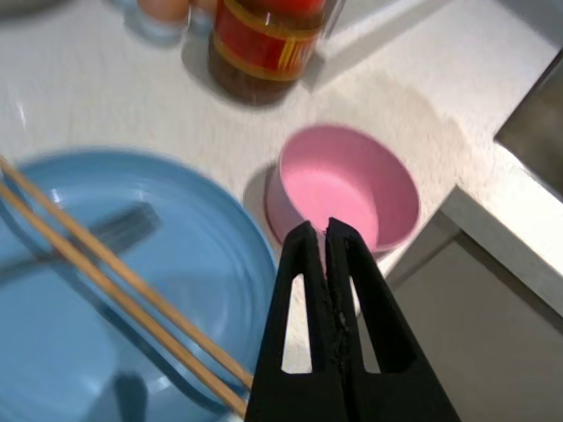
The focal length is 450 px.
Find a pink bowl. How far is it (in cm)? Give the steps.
Location: (340, 178)
Endpoints: (270, 178), (418, 196)
Apparent size = sqrt((418 - 270)^2 + (196 - 178)^2) = 149 px
Physical size ≈ 11.8 cm
Distance = focal length * physical size / apparent size = 450 * 11.8 / 149 = 35.6 cm
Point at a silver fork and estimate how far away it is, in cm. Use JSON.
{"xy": [132, 225], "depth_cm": 31.4}
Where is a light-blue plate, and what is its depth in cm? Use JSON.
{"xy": [49, 380], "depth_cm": 24.8}
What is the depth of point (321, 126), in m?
0.352
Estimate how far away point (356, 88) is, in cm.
48.8
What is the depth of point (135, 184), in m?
0.324
